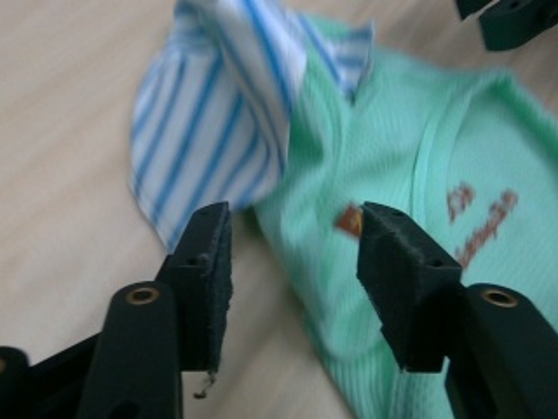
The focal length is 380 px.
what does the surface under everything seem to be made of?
it looks like pale wood or a wood-look laminate.

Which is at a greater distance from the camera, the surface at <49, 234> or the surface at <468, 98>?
the surface at <468, 98>

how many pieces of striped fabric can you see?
just one

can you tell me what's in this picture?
a black gripper is reaching over a mint-green garment and a blue and white striped cloth lying on a light wood-look surface.

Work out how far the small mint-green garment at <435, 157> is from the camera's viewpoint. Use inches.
7.1 in

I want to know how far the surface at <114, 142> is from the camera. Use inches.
6.8 in

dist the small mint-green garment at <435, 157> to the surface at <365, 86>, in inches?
1.9 in

